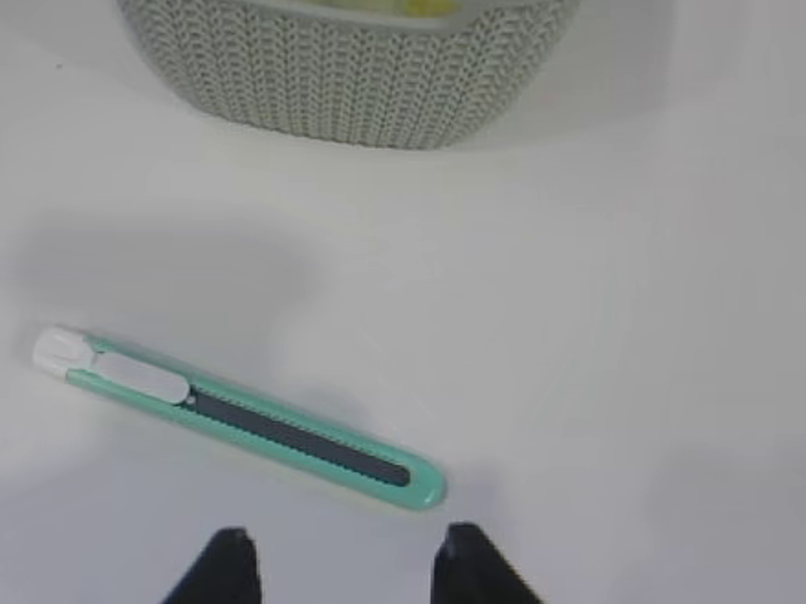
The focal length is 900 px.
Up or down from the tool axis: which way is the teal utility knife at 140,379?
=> down
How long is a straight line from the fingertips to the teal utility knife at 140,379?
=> 0.159m
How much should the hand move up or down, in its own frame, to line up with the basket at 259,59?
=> up 0.045m
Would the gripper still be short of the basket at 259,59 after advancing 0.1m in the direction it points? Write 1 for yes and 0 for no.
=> 1
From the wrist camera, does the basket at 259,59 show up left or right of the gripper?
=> left
